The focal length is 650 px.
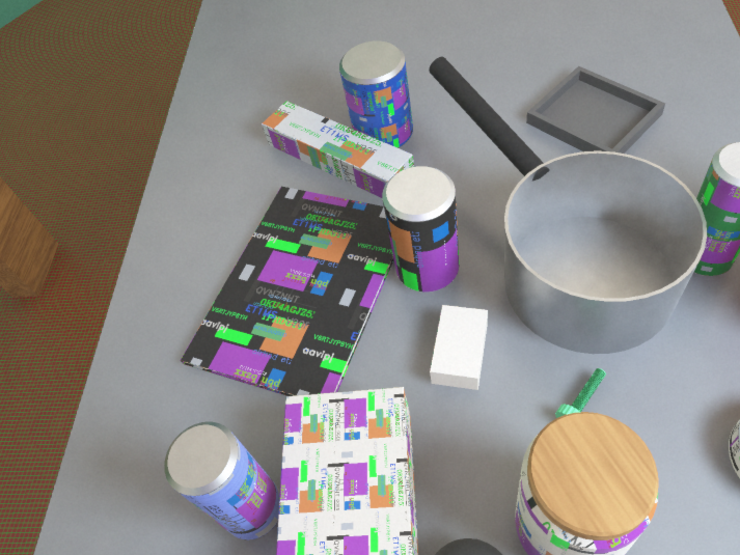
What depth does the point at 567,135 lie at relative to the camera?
0.75m

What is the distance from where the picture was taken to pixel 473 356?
1.935ft

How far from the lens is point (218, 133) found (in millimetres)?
853

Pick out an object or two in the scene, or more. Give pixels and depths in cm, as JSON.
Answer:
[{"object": "can", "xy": [734, 201], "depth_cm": 54.1}, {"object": "block", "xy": [459, 348], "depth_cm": 59.7}, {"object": "book", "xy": [297, 296], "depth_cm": 67.6}]

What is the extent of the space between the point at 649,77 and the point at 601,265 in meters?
0.30

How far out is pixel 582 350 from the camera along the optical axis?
60.0cm

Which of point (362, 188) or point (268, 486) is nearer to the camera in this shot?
point (268, 486)

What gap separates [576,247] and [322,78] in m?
0.43

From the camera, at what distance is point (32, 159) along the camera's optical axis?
2112 mm

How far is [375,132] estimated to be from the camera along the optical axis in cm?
75.9

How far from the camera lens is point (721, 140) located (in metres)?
0.73

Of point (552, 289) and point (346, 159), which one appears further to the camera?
point (346, 159)

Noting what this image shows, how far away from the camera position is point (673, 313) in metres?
0.61

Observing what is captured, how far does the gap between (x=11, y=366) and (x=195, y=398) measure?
1.26 metres

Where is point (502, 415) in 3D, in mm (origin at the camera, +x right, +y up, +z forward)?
(119, -123, 581)

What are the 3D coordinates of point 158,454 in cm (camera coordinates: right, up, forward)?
(-19.6, -16.4, 60.8)

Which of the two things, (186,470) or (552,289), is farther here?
(552,289)

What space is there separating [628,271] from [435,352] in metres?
0.21
